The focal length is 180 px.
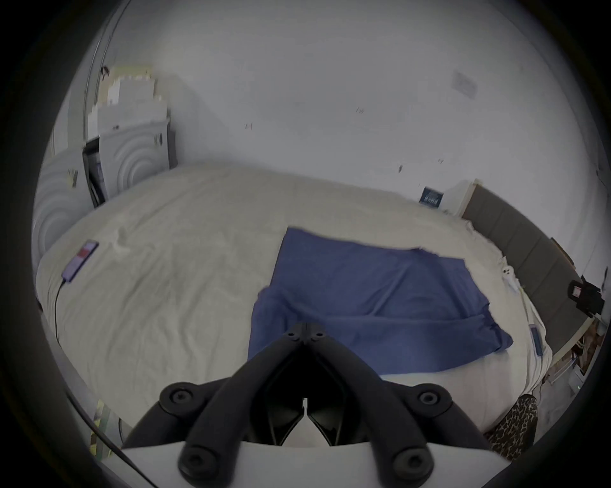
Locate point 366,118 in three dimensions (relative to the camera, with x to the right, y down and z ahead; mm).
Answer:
(347, -723, 838)

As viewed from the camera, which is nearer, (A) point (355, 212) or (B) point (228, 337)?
(B) point (228, 337)

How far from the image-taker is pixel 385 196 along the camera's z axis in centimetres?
94.0

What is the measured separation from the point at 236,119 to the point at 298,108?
0.391m

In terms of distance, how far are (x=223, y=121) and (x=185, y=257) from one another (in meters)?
1.033

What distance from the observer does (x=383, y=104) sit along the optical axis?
30.20 inches

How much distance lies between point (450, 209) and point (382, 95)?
36.78 inches

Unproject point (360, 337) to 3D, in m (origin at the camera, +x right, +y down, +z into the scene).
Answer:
(0.093, 0.159, 0.273)

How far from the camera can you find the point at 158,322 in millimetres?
218

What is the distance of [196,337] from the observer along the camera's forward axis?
0.222 meters

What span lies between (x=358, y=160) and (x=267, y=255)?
89.3 cm

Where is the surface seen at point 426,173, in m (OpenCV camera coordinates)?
(0.792, -0.468, 0.960)

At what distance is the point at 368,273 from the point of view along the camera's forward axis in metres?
0.400

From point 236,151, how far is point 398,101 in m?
1.055

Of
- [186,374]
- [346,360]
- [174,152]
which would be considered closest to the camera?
[346,360]

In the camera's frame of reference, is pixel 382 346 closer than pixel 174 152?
Yes

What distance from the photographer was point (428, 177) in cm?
97.1

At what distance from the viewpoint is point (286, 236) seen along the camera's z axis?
45.8 centimetres

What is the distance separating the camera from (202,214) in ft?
1.586

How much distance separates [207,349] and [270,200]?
1.712ft

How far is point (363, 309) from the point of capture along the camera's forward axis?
0.320 m

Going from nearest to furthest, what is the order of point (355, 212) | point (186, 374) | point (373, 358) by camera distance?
point (186, 374)
point (373, 358)
point (355, 212)

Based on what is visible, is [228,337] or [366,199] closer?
[228,337]
